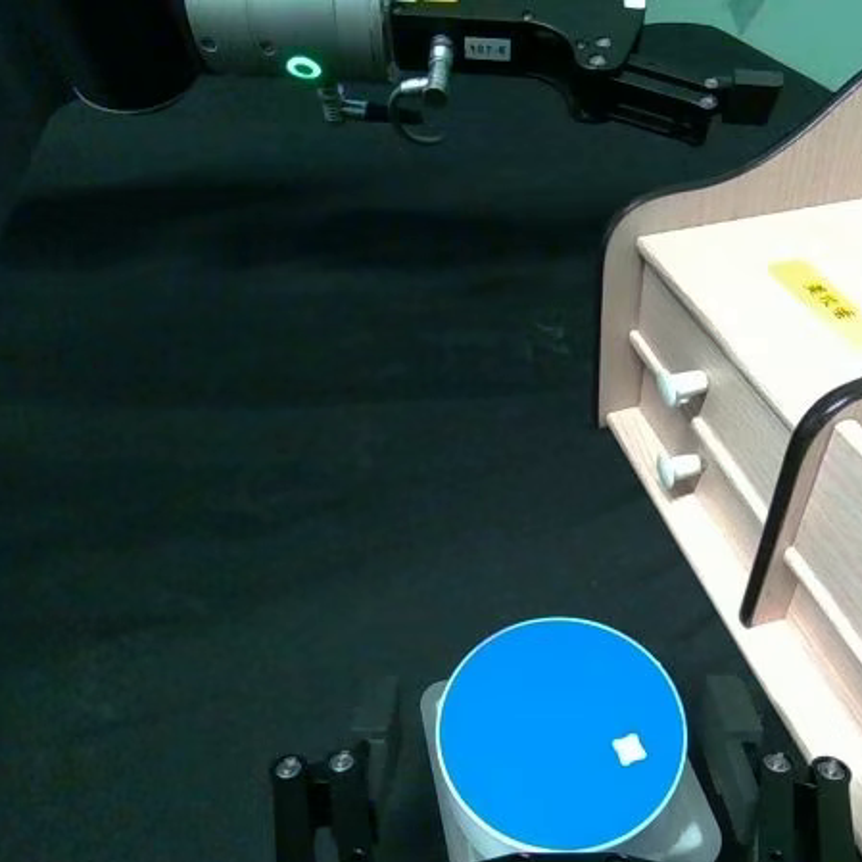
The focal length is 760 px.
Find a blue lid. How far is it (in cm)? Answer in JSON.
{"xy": [563, 734], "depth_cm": 15.7}
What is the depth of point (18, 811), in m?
0.21
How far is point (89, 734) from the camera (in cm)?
22.1
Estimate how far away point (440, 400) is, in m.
0.33
